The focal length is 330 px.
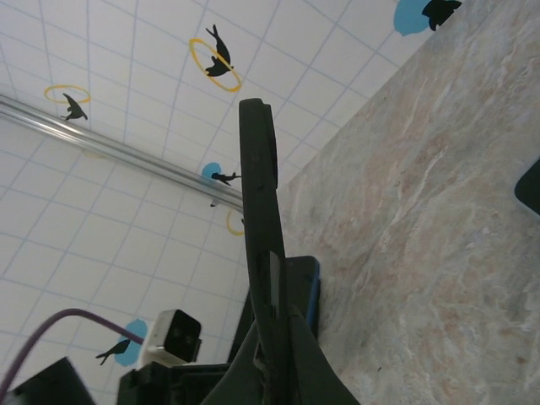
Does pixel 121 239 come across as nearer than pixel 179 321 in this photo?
No

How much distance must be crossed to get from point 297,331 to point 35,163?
2.633 ft

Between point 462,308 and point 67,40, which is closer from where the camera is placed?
point 462,308

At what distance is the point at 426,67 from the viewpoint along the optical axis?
401 mm

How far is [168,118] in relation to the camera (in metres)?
0.666

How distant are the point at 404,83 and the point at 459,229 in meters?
0.249

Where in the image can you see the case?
[302, 285]

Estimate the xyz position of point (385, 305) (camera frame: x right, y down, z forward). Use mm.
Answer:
(105, 97, 310)

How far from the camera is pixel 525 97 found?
253 millimetres

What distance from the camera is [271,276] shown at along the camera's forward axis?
0.267 ft

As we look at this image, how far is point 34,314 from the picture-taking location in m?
0.582

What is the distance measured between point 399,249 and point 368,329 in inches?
3.28

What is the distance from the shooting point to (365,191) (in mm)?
423

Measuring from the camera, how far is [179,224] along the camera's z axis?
76.7 cm

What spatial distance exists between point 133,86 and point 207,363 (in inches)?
22.04

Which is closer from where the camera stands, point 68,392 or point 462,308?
point 462,308

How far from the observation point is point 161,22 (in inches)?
19.50

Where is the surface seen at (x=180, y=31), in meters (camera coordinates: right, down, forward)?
(-0.141, -0.262, 0.501)
